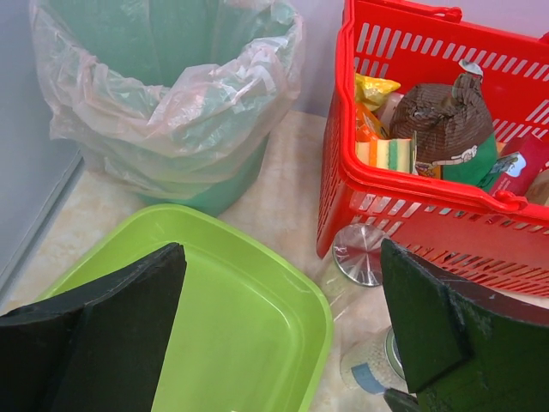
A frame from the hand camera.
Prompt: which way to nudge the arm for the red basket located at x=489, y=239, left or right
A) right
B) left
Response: A) right

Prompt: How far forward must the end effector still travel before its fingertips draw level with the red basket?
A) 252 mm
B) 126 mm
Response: B) 126 mm

